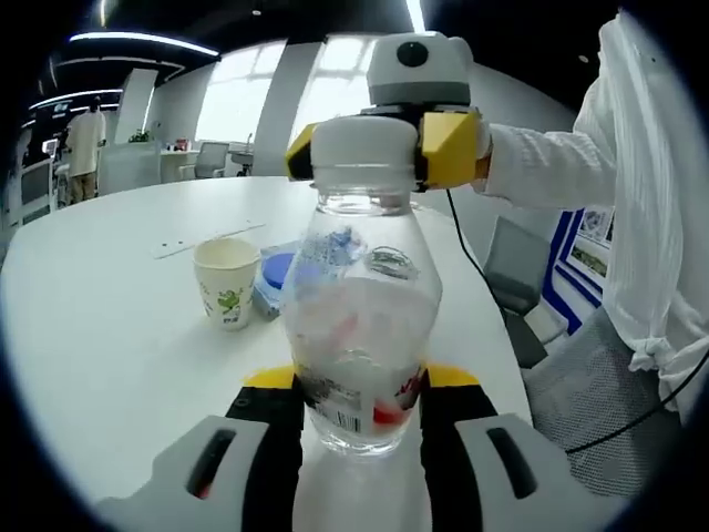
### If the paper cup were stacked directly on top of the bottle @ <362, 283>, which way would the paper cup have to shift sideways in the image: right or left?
Right.

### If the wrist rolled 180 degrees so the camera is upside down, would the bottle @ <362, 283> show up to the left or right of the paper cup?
Left.

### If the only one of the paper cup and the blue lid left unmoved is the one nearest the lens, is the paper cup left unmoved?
Yes.

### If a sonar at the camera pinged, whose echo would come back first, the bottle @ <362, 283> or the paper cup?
The bottle.

